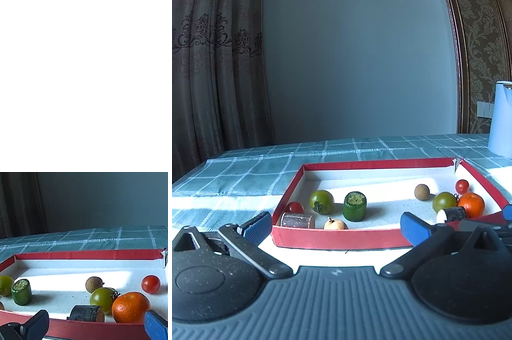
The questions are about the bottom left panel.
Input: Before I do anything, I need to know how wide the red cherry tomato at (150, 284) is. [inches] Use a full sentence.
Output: A grasp on the red cherry tomato at (150, 284) requires a jaw opening of about 1 in.
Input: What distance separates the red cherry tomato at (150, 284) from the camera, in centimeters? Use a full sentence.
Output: The red cherry tomato at (150, 284) appears at a camera distance of 27 cm.
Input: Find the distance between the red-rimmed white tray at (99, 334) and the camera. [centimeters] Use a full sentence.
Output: The range from the camera to the red-rimmed white tray at (99, 334) is 19 cm.
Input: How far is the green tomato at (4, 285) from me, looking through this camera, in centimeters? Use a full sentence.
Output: The z-distance from the camera to the green tomato at (4, 285) is 30 cm.
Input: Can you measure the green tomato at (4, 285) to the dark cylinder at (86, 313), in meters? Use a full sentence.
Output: In the real scene, the green tomato at (4, 285) and the dark cylinder at (86, 313) are separated by 0.17 m, point to point.
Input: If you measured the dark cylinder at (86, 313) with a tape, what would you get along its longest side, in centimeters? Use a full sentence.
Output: Judging from the image, the dark cylinder at (86, 313) is about 3 cm long.
